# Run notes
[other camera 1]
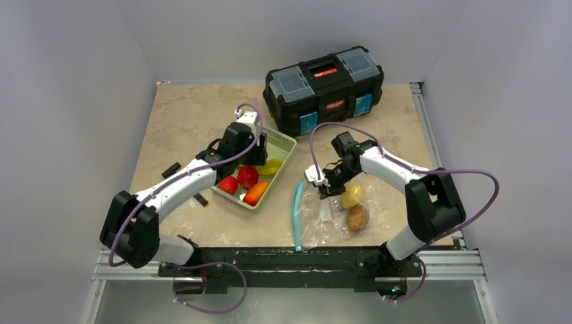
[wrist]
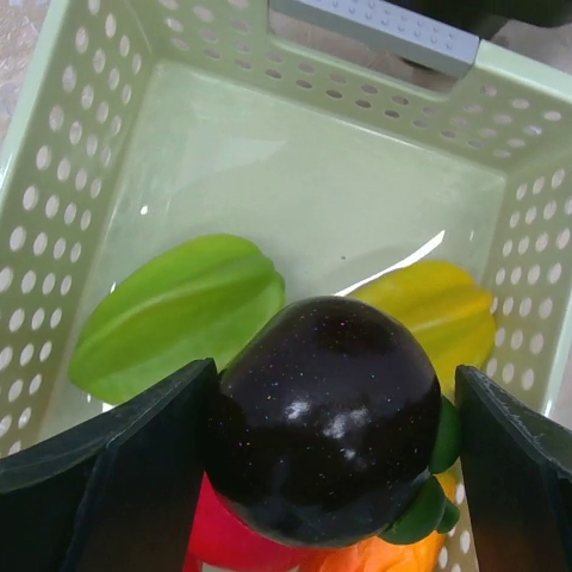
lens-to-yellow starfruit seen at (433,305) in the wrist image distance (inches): 8.5
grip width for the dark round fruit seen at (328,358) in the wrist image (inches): 2.2
